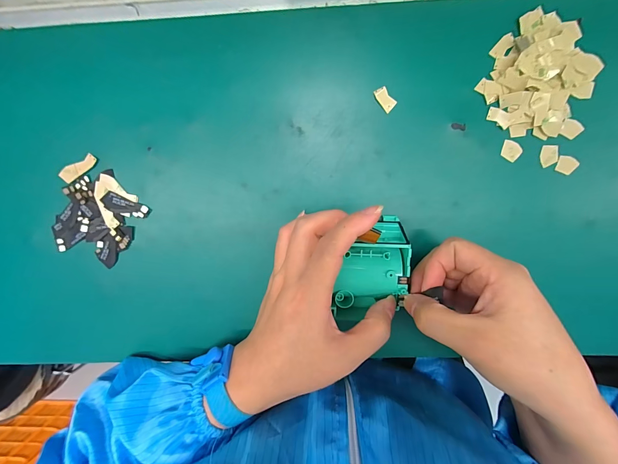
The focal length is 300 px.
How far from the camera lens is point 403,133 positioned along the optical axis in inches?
9.72

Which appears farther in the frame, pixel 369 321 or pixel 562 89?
pixel 562 89

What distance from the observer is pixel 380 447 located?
0.20 m

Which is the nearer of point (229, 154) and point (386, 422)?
point (386, 422)

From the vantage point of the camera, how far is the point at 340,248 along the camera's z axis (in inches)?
7.61

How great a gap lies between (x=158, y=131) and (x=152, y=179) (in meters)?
0.04

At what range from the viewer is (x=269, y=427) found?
0.719ft

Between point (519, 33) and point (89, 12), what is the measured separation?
345 mm

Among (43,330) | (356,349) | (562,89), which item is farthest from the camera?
(43,330)

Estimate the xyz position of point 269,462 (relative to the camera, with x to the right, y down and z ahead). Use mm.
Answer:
(-26, 155, 200)

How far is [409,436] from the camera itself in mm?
207

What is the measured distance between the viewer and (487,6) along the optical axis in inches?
9.03

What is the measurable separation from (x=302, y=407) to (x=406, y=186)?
19.8 cm

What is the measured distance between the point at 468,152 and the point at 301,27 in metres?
0.17

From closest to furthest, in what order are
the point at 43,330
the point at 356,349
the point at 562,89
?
the point at 356,349 < the point at 562,89 < the point at 43,330

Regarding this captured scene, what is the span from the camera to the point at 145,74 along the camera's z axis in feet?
0.80

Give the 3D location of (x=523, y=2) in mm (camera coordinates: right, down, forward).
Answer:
(165, -176, 227)

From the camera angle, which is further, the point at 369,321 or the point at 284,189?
the point at 284,189

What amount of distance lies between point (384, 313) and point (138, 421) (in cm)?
20.0

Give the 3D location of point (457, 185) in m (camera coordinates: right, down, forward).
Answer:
(0.127, -0.039, 0.252)

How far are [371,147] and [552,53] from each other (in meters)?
0.15

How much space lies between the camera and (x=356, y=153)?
251 mm

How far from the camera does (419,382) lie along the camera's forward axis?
27.9 centimetres
